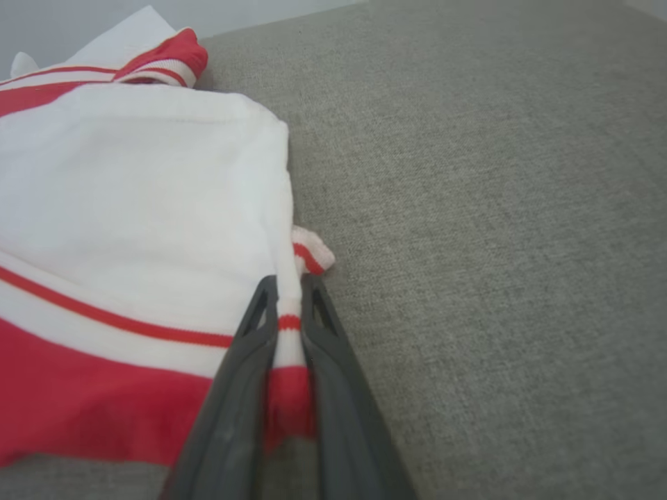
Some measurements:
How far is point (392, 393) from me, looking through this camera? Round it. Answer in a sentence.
The camera sees point (392, 393) at a depth of 3 in.
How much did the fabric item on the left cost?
The photo doesn't show a price, so I can't tell what it cost.
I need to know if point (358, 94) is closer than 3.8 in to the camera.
no
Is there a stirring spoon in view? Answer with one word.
No
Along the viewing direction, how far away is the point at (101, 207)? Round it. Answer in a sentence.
The point at (101, 207) lies at roughly 5 in from the camera.
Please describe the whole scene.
A white fabric item with red bands and stripes lies on the left side of a plain grey textured surface. Two dark gripper fingers reach in from the bottom, on either side of the fabric's edge. The right side of the surface is empty.
